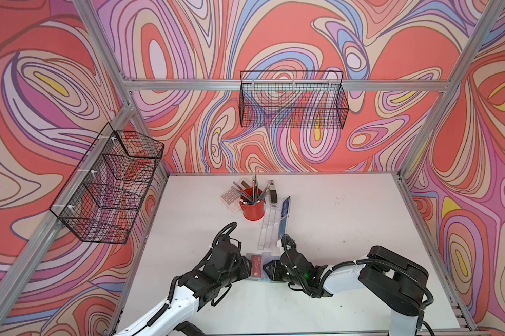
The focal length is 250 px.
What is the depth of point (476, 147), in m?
0.822
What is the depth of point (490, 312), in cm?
77.8
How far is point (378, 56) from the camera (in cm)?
88.8
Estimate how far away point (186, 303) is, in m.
0.529
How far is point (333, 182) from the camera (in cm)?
121.4
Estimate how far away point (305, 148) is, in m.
1.190
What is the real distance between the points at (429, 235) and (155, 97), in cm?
127.3
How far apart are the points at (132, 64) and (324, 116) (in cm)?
74.3
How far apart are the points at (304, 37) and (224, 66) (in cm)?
29.7
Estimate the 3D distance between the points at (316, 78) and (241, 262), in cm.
72.0
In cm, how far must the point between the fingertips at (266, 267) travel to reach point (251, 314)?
16.5
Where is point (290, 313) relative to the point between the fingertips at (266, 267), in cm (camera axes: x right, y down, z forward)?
8.4, 13.0, -8.7
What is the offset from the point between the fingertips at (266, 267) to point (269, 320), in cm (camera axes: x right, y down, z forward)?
1.6, 14.7, -10.0
